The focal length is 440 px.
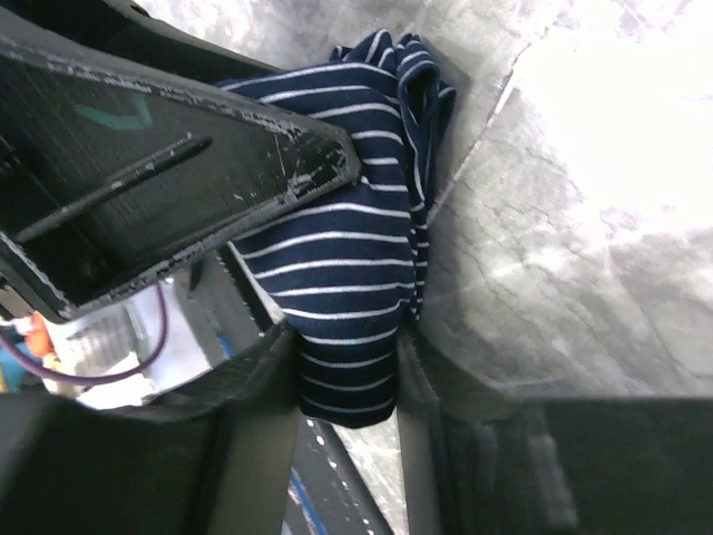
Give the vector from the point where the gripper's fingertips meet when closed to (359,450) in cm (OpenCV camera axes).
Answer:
(0.2, 7.0, 5.9)

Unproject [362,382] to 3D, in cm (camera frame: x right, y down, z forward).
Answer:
(-0.1, 3.3, 12.4)

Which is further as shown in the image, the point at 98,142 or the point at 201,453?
the point at 98,142

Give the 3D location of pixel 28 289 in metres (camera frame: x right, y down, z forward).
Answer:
(-0.083, 0.006, 0.107)

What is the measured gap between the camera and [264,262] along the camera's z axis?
0.121 m

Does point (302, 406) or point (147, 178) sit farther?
point (302, 406)

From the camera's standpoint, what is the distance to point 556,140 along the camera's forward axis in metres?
0.097

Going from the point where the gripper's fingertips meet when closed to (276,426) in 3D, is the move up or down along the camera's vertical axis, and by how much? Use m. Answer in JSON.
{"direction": "down", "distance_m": 0.019}

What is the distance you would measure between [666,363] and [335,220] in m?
0.080

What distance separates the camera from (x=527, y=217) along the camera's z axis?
0.352 feet

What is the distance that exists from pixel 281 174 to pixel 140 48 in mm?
71

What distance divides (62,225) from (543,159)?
0.381 feet

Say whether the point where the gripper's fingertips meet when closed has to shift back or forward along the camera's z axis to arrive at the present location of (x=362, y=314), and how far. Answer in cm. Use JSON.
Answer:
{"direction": "back", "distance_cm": 3.3}

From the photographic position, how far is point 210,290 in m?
0.324

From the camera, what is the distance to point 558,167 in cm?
9.8

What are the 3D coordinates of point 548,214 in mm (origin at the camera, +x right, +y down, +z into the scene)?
(43, -12, 103)

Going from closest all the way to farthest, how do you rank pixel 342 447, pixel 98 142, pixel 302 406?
pixel 98 142 → pixel 302 406 → pixel 342 447

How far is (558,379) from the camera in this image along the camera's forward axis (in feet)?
0.366

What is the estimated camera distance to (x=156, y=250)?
0.114 m

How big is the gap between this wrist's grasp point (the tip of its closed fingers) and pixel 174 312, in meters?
0.338

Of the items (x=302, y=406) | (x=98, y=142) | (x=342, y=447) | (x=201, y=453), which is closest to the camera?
(x=201, y=453)

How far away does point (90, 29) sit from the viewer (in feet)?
0.432

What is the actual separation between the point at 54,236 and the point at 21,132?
25mm

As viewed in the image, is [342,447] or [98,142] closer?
[98,142]

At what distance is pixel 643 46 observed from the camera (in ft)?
0.261

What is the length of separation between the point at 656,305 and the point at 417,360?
0.051 meters

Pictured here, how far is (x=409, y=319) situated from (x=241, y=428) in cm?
6.8
